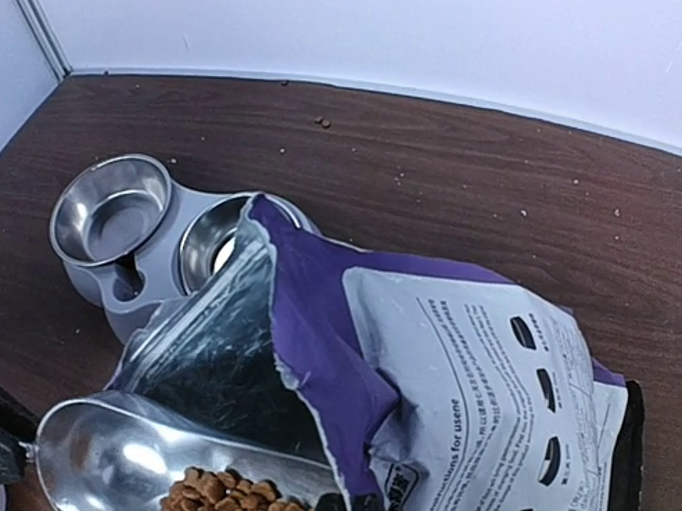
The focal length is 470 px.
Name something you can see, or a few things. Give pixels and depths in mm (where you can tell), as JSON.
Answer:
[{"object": "bag", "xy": [476, 375]}, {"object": "shiny metal scoop", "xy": [115, 465], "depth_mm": 134}]

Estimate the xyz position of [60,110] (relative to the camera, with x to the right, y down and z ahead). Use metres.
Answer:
(-0.464, -0.242, 0.659)

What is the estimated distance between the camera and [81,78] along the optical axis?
706 millimetres

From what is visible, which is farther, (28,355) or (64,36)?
(64,36)

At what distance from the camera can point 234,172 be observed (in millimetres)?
526

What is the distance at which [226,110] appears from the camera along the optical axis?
597 millimetres

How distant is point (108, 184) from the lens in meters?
0.47

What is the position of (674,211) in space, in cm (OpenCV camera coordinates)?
(38.6, -5.3, 44.9)

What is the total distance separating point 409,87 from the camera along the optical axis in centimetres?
59.3

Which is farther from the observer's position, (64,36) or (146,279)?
(64,36)

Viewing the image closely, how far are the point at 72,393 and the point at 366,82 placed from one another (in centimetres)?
51.7

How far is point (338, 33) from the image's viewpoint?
1.862 feet

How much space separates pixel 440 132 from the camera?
0.54 m

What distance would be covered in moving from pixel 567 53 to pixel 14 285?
0.72 meters

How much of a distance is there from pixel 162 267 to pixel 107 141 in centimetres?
30.5

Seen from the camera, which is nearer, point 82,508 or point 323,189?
point 82,508

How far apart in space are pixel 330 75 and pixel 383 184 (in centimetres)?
22.5

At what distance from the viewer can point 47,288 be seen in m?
0.46
